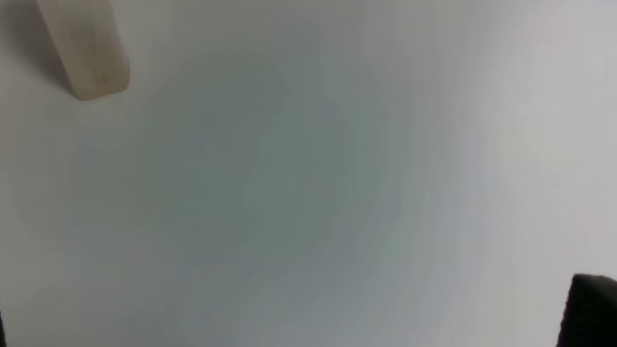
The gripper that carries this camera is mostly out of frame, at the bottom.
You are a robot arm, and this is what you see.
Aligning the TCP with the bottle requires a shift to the left.
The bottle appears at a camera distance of 41.4 centimetres.
